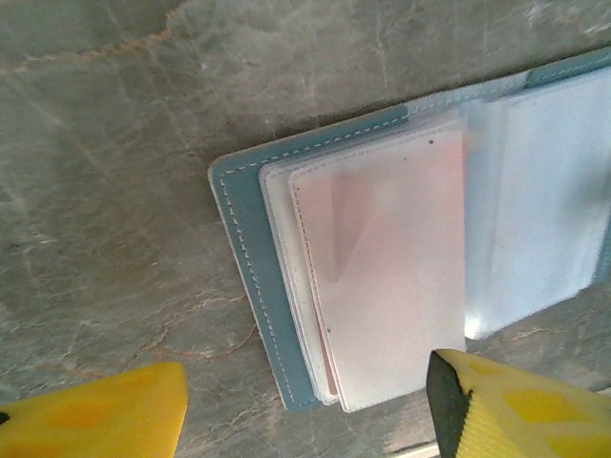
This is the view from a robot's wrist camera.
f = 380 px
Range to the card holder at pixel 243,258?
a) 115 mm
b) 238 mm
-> a) 115 mm
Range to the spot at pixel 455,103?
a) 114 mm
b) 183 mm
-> a) 114 mm
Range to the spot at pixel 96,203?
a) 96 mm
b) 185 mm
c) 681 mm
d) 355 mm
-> a) 96 mm
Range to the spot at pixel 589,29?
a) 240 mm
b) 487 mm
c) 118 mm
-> c) 118 mm
